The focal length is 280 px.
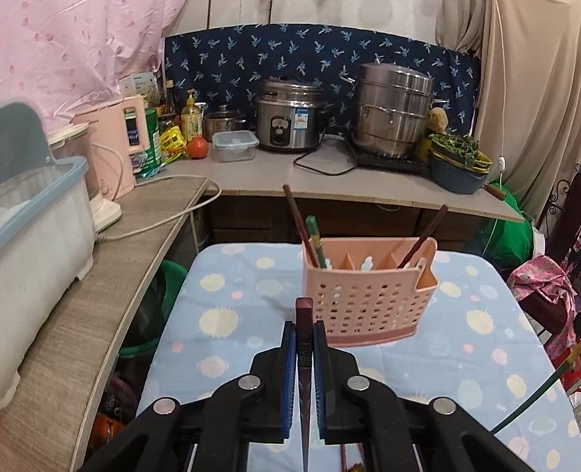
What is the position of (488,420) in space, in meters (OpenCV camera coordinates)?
(0.273, 0.252, 0.245)

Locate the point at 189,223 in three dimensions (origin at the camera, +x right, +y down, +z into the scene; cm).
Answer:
(-28.4, -3.9, 74.6)

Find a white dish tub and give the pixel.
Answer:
(18, 257)

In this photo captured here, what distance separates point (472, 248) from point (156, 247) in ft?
3.793

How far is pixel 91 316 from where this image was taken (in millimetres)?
311

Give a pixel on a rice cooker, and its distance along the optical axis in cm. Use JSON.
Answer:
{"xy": [287, 114], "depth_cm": 88.5}

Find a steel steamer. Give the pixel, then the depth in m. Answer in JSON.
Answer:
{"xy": [393, 110], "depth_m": 0.782}

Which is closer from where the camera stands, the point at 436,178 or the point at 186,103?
the point at 436,178

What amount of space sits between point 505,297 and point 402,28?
125.3cm

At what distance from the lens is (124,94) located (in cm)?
83.7

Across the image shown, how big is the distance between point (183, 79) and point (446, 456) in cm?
139.1

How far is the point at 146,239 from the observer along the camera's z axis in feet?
1.540

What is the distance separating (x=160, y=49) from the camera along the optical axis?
3.114 ft

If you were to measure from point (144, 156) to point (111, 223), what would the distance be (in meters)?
0.315

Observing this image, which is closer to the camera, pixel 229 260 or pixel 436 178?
pixel 229 260

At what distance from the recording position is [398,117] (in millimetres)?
794

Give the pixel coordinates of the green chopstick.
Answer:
(534, 396)

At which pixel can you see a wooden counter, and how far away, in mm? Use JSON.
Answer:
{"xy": [91, 306], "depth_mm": 327}

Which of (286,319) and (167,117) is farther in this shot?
(167,117)

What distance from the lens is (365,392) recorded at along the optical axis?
0.066 m

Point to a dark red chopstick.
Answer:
[303, 391]

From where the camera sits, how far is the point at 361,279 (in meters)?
0.307

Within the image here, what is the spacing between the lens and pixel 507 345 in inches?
13.68
